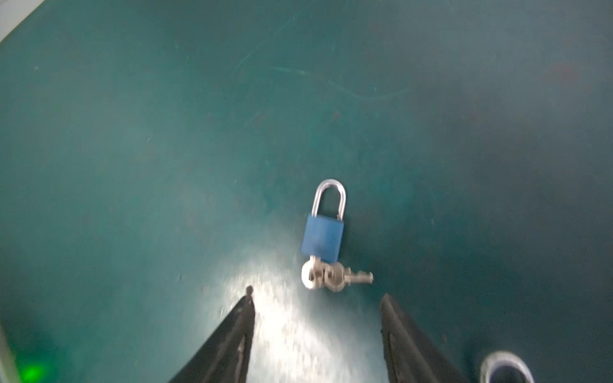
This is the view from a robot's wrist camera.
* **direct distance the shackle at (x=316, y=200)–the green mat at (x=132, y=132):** 167mm.
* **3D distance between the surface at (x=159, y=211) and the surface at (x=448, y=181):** 209mm.
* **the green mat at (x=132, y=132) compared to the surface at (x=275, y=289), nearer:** The surface at (x=275, y=289).
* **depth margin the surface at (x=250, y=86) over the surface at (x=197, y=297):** 24mm.
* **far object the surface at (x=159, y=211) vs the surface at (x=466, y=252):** The surface at (x=159, y=211).
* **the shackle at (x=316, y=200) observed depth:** 148mm.
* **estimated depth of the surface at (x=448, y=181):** 141mm.
